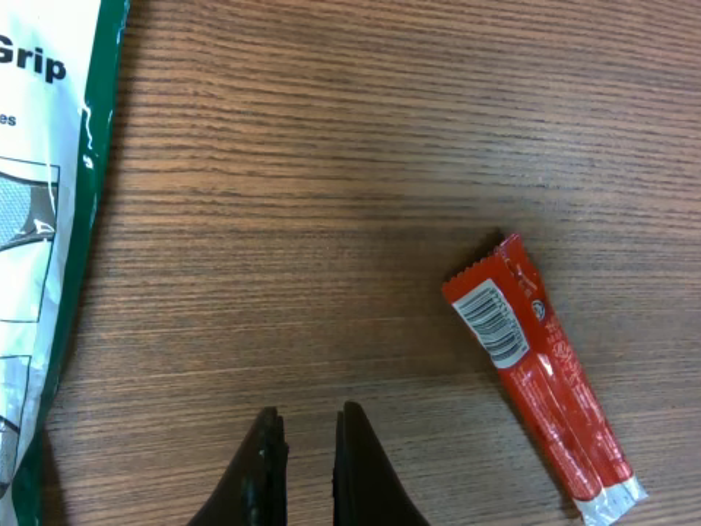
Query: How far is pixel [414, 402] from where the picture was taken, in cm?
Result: roughly 17.6 centimetres
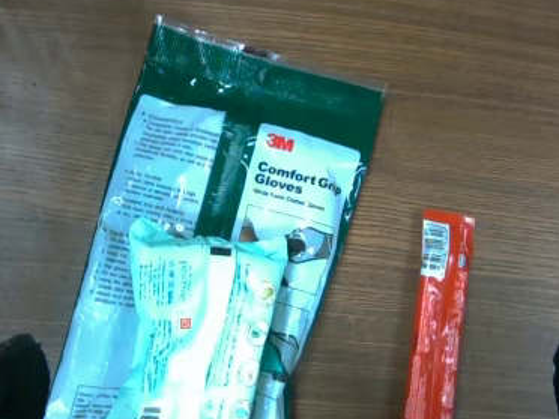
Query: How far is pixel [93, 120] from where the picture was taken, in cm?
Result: roughly 28.1 centimetres
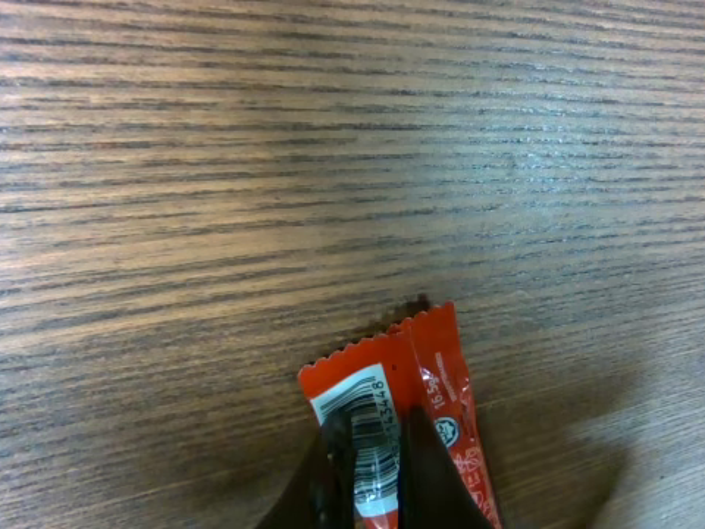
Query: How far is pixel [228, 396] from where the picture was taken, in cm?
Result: roughly 8.7 centimetres
